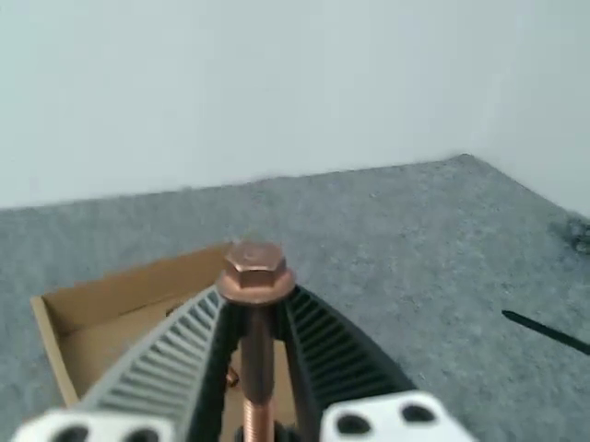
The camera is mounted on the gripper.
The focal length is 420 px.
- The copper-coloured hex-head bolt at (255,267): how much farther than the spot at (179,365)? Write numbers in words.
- Twenty millimetres
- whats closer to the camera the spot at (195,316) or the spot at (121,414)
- The spot at (121,414)
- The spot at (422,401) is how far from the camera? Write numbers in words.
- Seventy-five millimetres
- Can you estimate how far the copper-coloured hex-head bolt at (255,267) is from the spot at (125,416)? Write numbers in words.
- Forty-six millimetres
